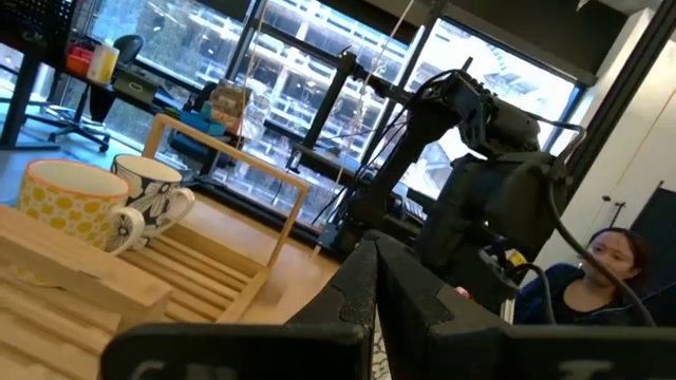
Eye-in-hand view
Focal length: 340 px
Prompt: Let me know whether the spot at pixel (111,240) is farther from the camera than 20 centimetres. Yes or no?
Response: yes

Prompt: Now find how far the spot at pixel (656,183) is from the spot at pixel (248,40). Give it in centimetres. A rough figure will do. Don't use digits.
Response: three hundred forty-four centimetres

Prompt: how far is the spot at pixel (419,317) from the spot at pixel (111,240) in real life
Give it in centimetres. A rough figure will do. Don't use digits.
Response: forty centimetres

Prompt: Which of the spot at pixel (499,17) and the spot at pixel (656,183) is at the front, depth-wise?
Response: the spot at pixel (656,183)

